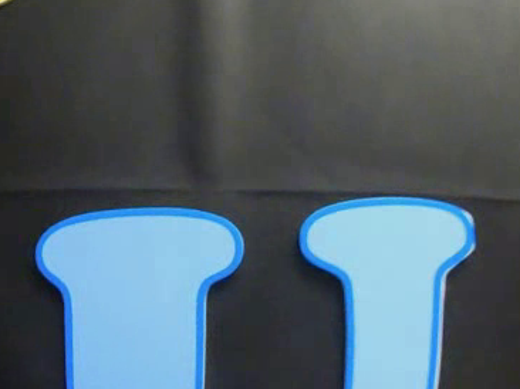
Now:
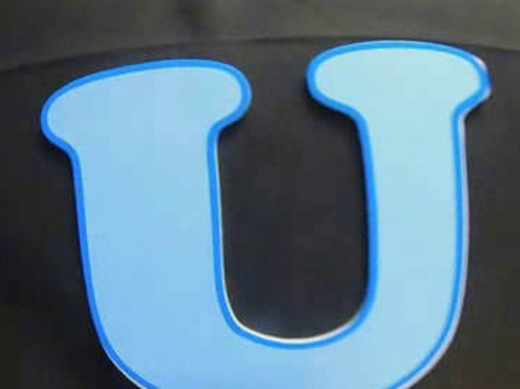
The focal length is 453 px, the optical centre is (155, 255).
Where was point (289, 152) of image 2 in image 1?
[275, 306]
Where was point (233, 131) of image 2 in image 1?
[223, 285]
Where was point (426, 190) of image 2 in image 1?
[403, 346]
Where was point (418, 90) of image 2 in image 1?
[405, 249]
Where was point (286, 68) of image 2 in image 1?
[280, 222]
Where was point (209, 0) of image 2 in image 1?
[212, 141]
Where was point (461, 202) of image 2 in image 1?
[434, 356]
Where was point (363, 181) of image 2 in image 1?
[342, 337]
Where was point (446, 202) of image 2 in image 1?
[421, 356]
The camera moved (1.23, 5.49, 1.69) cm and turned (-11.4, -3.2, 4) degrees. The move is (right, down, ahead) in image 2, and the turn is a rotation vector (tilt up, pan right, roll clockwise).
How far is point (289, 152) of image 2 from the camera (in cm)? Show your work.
Same point in image 1: (275, 306)
Lens distortion: too large to triangulate
Depth ≈ 30.2 cm
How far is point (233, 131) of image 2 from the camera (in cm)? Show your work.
Same point in image 1: (223, 285)
Lens distortion: too large to triangulate
Depth ≈ 31.4 cm
